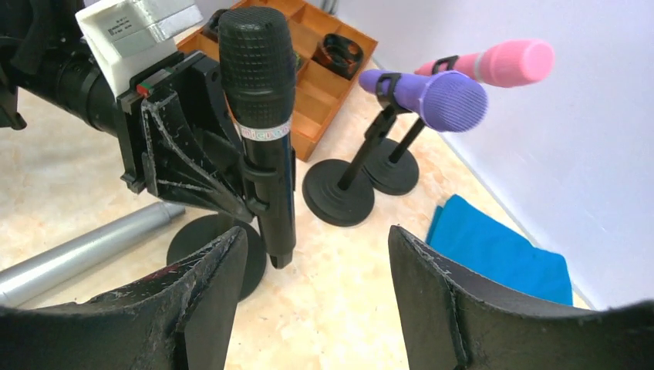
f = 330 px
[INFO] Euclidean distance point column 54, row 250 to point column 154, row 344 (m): 0.35
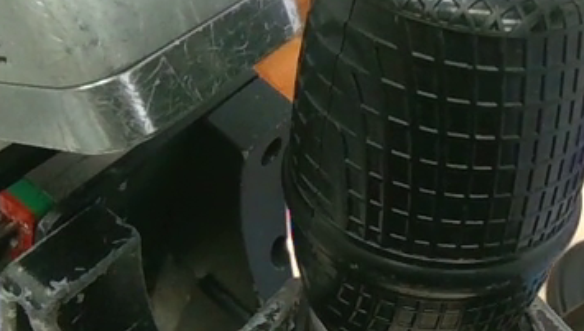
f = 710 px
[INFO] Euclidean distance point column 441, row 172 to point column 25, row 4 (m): 0.05
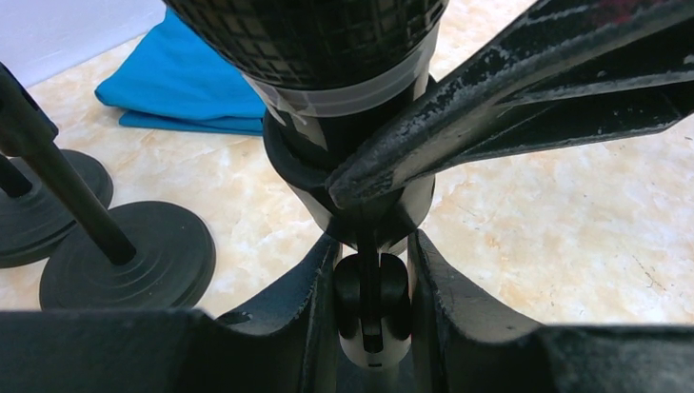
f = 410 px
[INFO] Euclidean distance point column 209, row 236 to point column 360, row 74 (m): 0.28
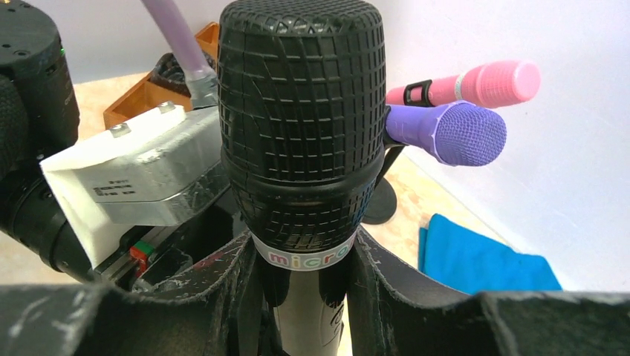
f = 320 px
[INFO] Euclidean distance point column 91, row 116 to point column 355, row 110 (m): 0.49
